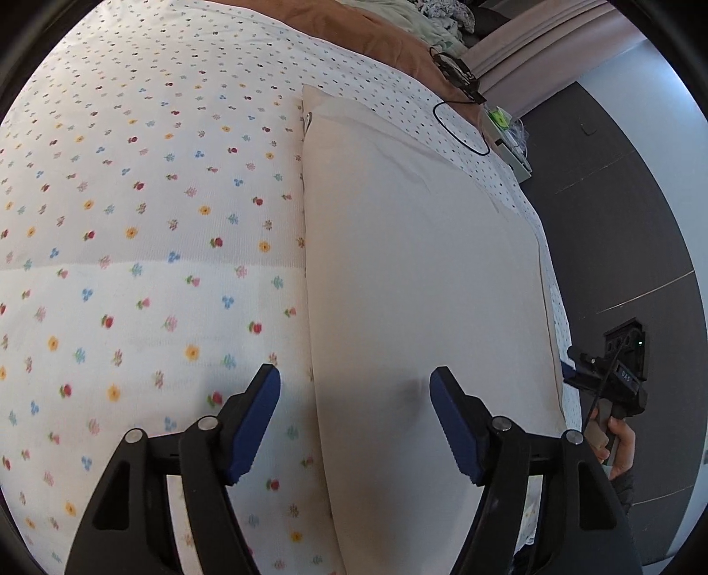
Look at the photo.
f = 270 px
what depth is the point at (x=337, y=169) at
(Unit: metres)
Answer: around 0.172 m
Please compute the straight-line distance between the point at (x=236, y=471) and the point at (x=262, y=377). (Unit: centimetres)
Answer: around 4.2 cm
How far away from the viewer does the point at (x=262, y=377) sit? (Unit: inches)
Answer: around 4.0 in
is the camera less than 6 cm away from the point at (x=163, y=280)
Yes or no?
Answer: no
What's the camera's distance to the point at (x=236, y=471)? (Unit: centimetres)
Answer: around 6.5 cm
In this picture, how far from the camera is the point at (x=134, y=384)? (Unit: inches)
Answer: around 3.6 in
